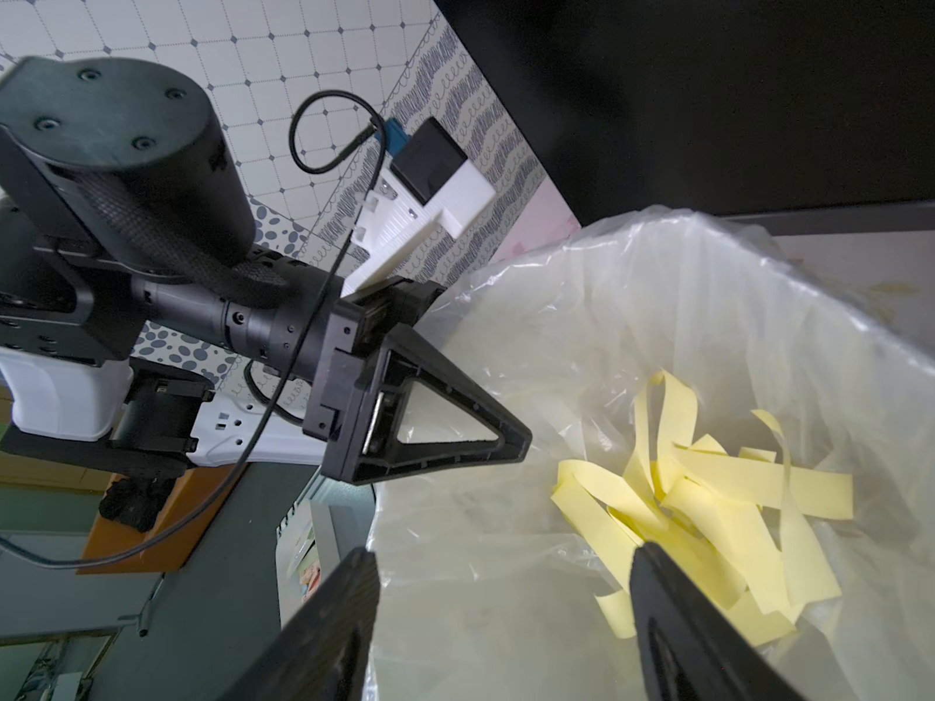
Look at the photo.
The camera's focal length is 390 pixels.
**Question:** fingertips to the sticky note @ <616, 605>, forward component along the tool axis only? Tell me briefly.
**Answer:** It's 64 mm.

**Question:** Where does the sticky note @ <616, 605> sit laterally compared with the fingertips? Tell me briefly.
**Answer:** It's 59 mm to the right.

